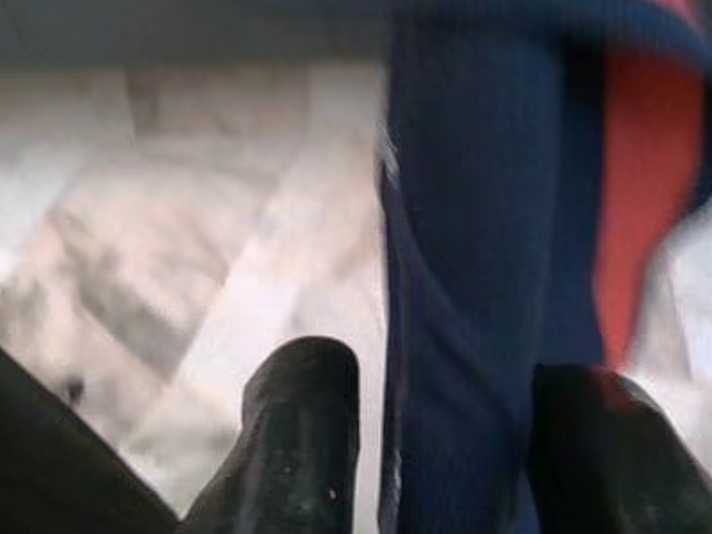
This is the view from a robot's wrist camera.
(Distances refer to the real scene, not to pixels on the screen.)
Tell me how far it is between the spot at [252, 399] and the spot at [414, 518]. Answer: 1 inch
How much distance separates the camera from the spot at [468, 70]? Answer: 3 inches
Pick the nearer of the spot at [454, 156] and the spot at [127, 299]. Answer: the spot at [454, 156]
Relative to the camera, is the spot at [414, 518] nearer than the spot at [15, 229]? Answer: yes
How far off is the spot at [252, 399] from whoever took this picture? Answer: 3 inches
